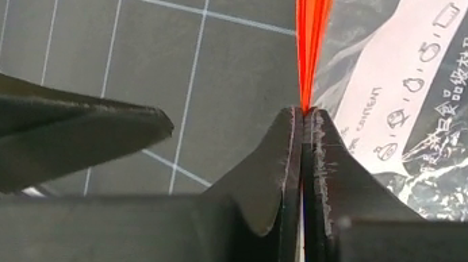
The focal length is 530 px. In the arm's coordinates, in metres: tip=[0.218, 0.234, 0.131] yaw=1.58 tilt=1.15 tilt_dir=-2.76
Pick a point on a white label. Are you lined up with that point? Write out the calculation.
White label: pixel (399, 61)
Spot straight below the gripper: (456, 129)
Offset right in the picture ≈ -0.026 m
Offset up in the picture ≈ 0.031 m
Picture right, in the arm's axes = (cos(yaw), sin(yaw)) = (cos(1.58), sin(1.58)) = (-0.009, 1.000)
Picture up, in the arm's axes = (-sin(yaw), cos(yaw)) = (-1.000, -0.009)
Move = offset right × picture right + offset up × picture up = -0.026 × (-0.009, 1.000) + 0.031 × (-1.000, -0.009) = (-0.031, -0.026) m
Goal = tip + move = (0.218, 0.234) + (-0.031, -0.026) = (0.187, 0.208) m
Distance to move = √((-0.031)² + (-0.026)²) = 0.040 m
Lined up (within 0.02 m)? 0.040 ≥ 0.02, so no
